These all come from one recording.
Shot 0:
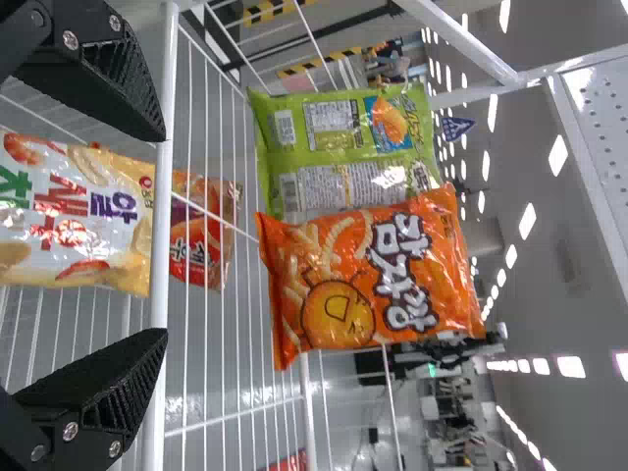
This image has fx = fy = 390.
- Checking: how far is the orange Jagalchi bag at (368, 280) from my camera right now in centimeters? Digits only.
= 40.0
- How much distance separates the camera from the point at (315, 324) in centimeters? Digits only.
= 39.5
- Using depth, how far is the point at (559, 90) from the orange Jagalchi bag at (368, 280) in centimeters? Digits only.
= 32.3
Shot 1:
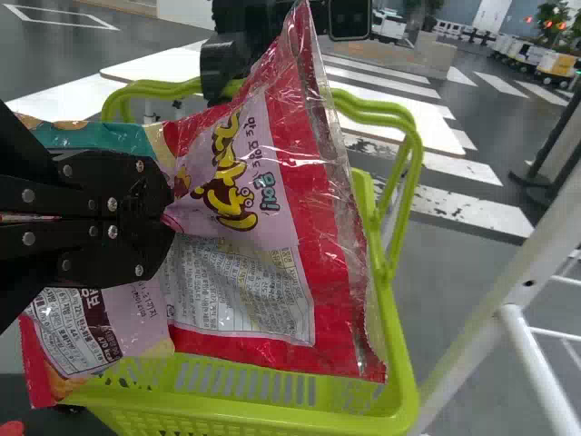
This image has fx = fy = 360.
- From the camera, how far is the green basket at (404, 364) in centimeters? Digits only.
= 27.7
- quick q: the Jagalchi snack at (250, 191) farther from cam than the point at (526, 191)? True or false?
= False
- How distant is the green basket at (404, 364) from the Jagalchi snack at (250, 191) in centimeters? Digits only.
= 20.4
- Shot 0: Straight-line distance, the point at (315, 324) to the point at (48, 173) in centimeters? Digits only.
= 32.9
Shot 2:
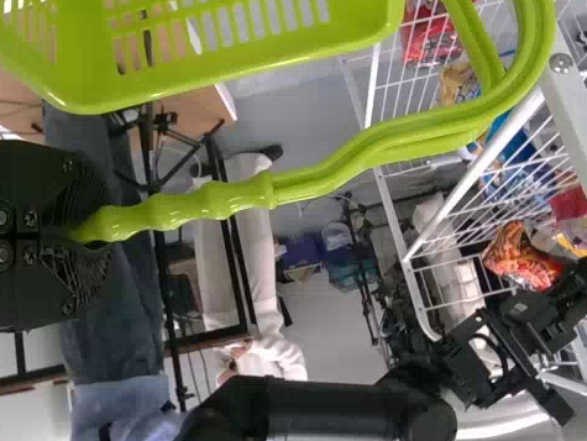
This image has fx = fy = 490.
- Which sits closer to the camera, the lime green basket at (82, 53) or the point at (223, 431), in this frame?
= lime green basket at (82, 53)
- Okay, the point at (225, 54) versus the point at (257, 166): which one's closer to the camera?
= point at (225, 54)
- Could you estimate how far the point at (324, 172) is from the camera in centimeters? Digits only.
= 18.2
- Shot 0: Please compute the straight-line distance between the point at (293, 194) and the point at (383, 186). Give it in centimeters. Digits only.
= 10.6
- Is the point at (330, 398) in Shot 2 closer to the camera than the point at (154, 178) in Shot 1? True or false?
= False
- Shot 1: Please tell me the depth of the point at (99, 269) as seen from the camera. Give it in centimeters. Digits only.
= 12.7
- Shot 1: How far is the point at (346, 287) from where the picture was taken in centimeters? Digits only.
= 16.1
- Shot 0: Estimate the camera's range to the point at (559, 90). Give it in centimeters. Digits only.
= 45.2
